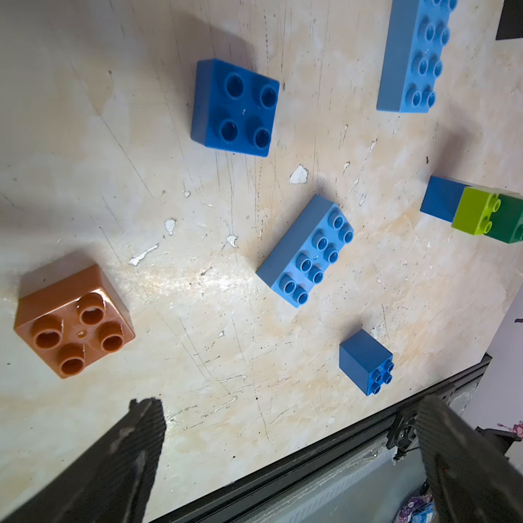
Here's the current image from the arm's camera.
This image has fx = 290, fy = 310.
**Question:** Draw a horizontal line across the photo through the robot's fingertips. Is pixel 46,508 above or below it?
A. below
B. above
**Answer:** A. below

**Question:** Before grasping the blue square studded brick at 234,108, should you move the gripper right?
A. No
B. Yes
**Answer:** A. No

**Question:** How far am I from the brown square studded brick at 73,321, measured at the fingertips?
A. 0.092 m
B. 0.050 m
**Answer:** A. 0.092 m

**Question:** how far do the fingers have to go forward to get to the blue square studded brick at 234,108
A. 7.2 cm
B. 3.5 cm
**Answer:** A. 7.2 cm

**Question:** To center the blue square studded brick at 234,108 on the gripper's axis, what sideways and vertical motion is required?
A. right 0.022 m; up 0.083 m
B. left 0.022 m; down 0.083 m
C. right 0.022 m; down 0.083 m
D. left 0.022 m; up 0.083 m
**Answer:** D. left 0.022 m; up 0.083 m

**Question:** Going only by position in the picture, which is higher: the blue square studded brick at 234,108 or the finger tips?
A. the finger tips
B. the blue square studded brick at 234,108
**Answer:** B. the blue square studded brick at 234,108

